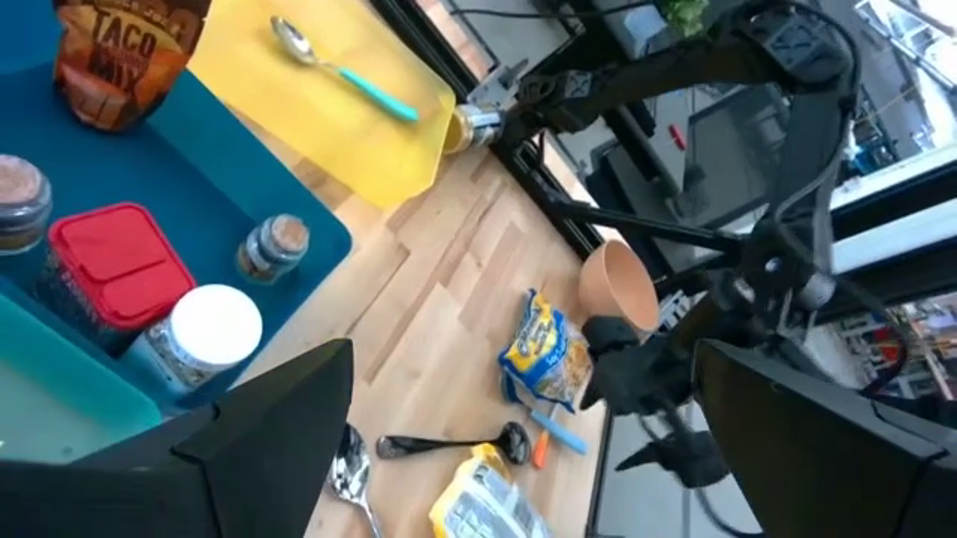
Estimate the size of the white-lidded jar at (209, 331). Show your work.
True size: about 7.3 cm
Opposite edges: (152, 383), (247, 298)
Apparent size = sqrt((247 - 152)^2 + (383 - 298)^2) = 127 px
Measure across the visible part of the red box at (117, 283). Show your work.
True size: about 6.8 cm
Opposite edges: (65, 218), (150, 324)
Apparent size = sqrt((150 - 65)^2 + (324 - 218)^2) = 136 px
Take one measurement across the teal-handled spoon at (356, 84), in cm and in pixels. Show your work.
True size: about 17.7 cm
Opposite edges: (272, 27), (409, 121)
Apparent size = sqrt((409 - 272)^2 + (121 - 27)^2) = 166 px
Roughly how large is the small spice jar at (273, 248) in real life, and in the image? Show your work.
True size: about 6.0 cm
Opposite edges: (247, 275), (301, 221)
Apparent size = sqrt((301 - 247)^2 + (275 - 221)^2) = 76 px
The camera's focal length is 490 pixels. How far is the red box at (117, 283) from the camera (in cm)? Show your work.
Distance from the camera = focal length * true size / apparent size = 490 * 6.8 / 136 = 24.5 cm
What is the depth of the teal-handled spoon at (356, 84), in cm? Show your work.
Distance from the camera = focal length * true size / apparent size = 490 * 17.7 / 166 = 52.2 cm
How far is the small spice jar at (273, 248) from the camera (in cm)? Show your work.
Distance from the camera = focal length * true size / apparent size = 490 * 6.0 / 76 = 38.7 cm
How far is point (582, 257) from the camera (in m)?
0.804
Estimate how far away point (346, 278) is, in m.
0.459
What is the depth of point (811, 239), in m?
0.376
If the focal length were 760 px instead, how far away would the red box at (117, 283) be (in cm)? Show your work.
Distance from the camera = focal length * true size / apparent size = 760 * 6.8 / 136 = 38.0 cm
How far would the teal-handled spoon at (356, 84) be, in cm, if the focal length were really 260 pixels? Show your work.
Distance from the camera = focal length * true size / apparent size = 260 * 17.7 / 166 = 27.7 cm
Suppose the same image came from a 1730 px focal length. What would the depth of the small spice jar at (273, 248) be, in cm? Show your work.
Distance from the camera = focal length * true size / apparent size = 1730 * 6.0 / 76 = 136.6 cm
